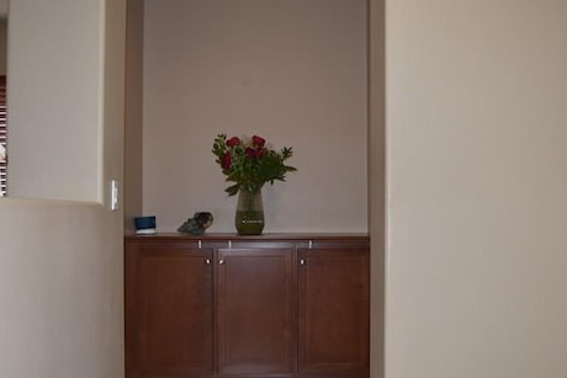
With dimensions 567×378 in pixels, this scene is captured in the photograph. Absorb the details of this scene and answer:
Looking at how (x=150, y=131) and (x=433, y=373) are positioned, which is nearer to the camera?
(x=433, y=373)

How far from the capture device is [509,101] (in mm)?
2119

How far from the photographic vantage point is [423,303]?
2.06 meters

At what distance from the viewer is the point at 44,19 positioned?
2.06 meters

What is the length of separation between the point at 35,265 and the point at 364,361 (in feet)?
7.25

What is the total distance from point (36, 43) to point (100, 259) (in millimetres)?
806

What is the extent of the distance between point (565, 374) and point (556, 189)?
737 mm

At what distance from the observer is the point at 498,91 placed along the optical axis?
2120 mm

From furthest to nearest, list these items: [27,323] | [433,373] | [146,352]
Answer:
[146,352]
[433,373]
[27,323]

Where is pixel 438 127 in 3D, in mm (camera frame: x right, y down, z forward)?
(596, -237, 2097)

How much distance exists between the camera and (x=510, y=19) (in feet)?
7.04

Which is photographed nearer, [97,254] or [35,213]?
[35,213]

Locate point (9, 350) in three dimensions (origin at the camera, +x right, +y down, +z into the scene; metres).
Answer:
(-0.66, 0.39, 1.36)

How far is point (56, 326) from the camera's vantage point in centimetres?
166

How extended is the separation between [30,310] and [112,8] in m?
1.25

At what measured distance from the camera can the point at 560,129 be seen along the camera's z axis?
2.12m

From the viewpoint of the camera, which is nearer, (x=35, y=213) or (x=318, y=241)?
(x=35, y=213)

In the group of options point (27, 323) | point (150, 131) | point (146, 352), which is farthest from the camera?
point (150, 131)

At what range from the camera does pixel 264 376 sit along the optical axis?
3.22 m

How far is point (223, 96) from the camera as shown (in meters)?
3.85

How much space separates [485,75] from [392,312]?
986 mm

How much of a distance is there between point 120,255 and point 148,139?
163 centimetres

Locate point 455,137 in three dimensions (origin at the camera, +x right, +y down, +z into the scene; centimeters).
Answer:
(66, -20, 210)
